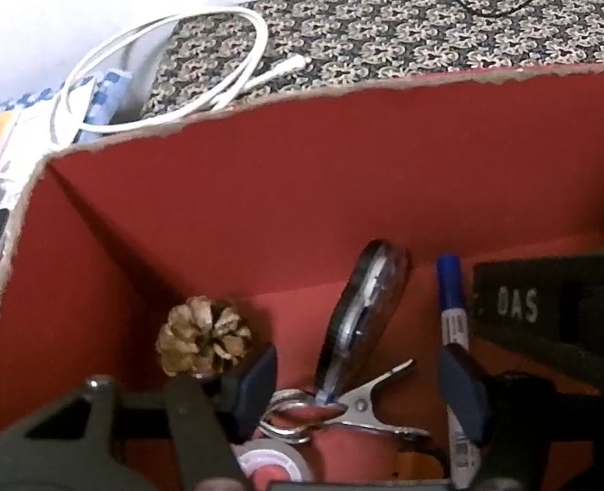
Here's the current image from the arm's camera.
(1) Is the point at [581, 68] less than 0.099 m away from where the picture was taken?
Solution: No
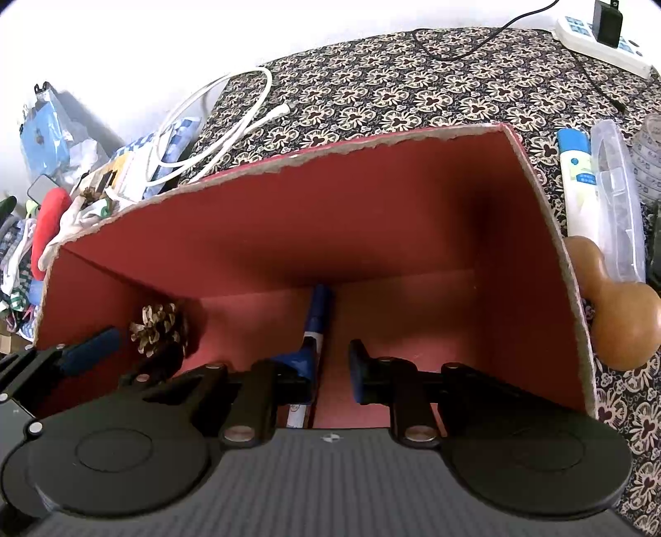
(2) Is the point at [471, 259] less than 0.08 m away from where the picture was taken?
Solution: No
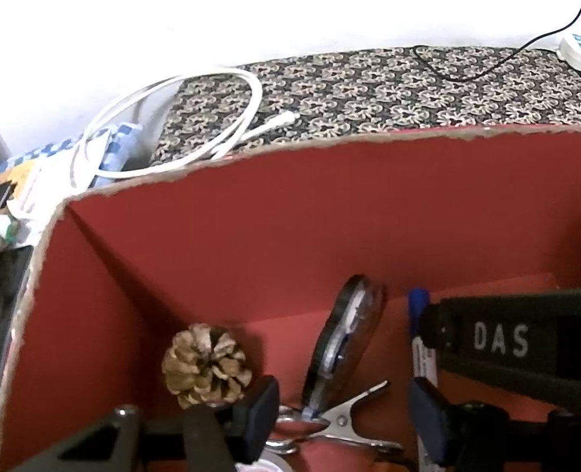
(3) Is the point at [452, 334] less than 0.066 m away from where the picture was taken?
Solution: No
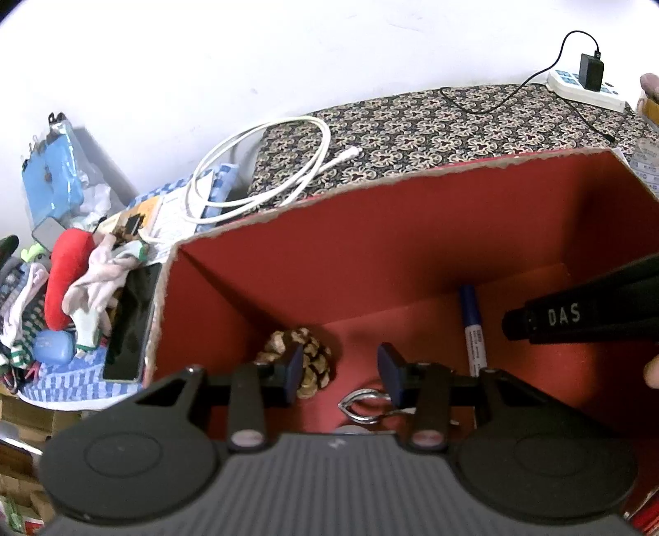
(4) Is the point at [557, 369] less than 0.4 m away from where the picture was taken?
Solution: Yes
